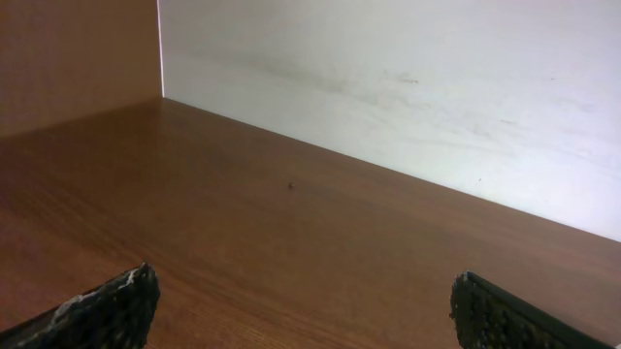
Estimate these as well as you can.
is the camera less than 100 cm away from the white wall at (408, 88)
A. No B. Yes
B
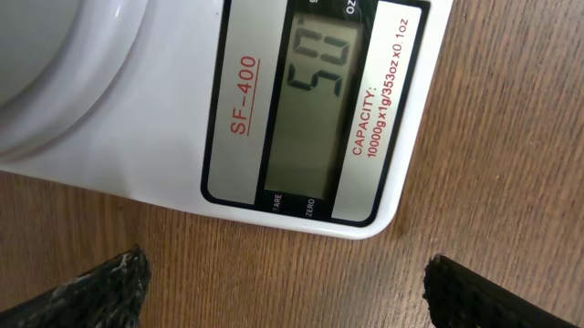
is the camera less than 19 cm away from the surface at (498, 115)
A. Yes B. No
A
